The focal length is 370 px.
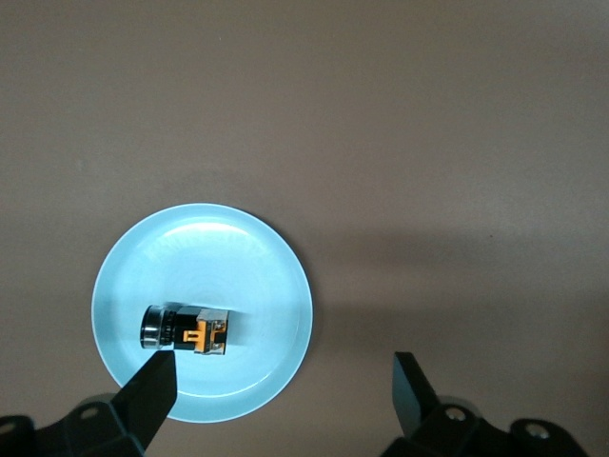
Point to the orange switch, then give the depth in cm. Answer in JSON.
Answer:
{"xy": [187, 329], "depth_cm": 29.0}

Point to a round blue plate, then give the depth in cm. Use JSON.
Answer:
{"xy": [239, 258], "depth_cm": 32.1}

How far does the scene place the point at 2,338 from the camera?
328mm

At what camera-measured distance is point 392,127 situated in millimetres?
324

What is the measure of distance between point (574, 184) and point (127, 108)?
15.80 inches

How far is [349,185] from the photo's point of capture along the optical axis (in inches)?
12.79

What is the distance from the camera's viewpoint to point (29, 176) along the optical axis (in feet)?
1.066

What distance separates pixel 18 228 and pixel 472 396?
43.3 cm

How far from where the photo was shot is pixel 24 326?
328 mm

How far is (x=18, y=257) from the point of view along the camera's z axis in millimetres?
327

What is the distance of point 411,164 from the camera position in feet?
1.064

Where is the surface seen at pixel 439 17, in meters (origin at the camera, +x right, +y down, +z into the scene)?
(0.116, -0.189, 0.321)

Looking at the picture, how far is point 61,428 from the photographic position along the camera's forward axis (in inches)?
3.98

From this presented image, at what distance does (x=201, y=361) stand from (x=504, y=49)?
38.4cm

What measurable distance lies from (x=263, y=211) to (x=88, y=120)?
174mm

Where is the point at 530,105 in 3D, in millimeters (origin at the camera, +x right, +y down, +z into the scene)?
(197, -113, 323)
